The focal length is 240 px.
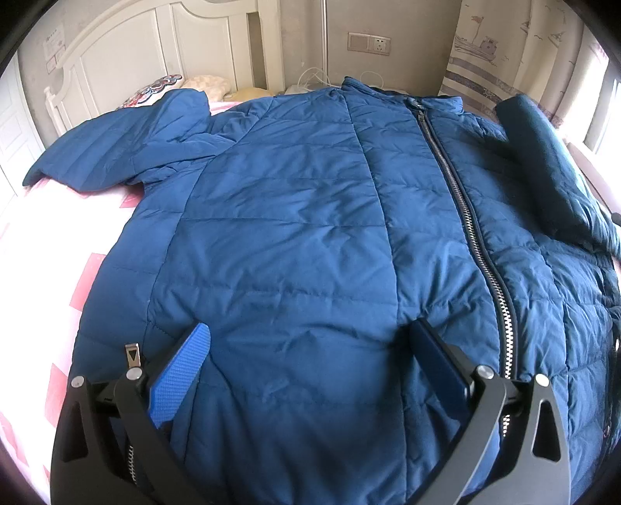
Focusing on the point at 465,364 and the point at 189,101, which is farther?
the point at 189,101

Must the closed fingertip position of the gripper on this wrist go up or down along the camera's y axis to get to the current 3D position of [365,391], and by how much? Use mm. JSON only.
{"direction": "down", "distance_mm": 20}

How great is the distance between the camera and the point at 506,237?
13.3 centimetres

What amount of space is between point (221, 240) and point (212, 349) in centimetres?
6.4

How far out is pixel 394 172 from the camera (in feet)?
0.589

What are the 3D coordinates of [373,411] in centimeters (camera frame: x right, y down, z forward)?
(2.6, 6.2, 7.8)

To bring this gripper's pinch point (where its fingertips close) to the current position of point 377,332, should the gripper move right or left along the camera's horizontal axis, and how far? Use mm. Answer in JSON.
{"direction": "right", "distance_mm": 30}

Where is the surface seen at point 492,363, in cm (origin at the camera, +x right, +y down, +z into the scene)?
(9.1, 5.4, 8.4)

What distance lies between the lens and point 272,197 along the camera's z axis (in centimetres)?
16.1

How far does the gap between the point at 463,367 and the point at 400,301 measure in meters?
0.047

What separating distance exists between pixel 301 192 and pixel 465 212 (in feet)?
0.414

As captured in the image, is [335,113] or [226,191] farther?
[335,113]

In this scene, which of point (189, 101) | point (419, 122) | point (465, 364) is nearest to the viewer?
point (465, 364)

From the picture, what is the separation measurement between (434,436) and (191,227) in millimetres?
178

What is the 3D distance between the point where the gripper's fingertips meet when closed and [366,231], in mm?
60

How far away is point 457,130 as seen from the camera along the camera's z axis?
228mm

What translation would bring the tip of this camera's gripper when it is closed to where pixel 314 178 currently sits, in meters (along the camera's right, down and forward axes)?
(0.004, -0.093, 0.044)

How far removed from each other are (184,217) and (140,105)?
754mm

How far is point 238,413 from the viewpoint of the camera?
0.258 feet

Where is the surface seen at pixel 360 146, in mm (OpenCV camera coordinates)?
(48, -101, 203)

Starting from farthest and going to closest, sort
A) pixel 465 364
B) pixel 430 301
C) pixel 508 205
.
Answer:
1. pixel 508 205
2. pixel 430 301
3. pixel 465 364

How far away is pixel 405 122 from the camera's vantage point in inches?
9.33

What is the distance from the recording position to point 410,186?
0.170 metres

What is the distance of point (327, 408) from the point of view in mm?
79

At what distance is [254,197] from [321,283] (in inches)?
3.39

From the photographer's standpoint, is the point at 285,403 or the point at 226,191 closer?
the point at 285,403

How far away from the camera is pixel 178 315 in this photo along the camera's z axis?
0.106 meters
